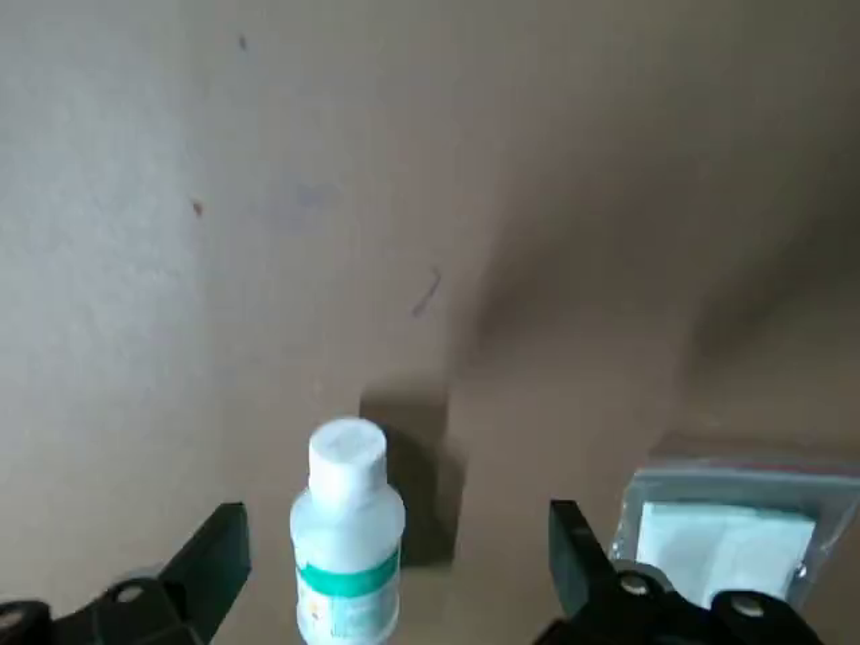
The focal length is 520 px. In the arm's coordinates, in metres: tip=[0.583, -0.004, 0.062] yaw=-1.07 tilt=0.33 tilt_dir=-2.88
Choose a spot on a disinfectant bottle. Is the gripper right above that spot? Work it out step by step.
Disinfectant bottle: pixel (347, 518)
Going straight down, the gripper lands at: (422, 398)
Offset right in the picture ~ -0.026 m
Offset up in the picture ~ -0.033 m
Picture right, in the arm's axes = (cos(yaw), sin(yaw)) = (cos(-1.07), sin(-1.07)) = (0.480, -0.877)
Picture up, in the arm's axes = (-sin(yaw), cos(yaw)) = (0.877, 0.480)
Move = offset right * picture right + offset up * picture up = -0.026 * (0.480, -0.877) + (-0.033) * (0.877, 0.480) = (-0.041, 0.007) m
New position = tip + move = (0.583, -0.004) + (-0.041, 0.007) = (0.542, 0.003) m
Length of the move = sqrt((-0.041)**2 + 0.007**2) = 0.042 m
Lined up (within 0.02 m)? 0.042 >= 0.02, so no
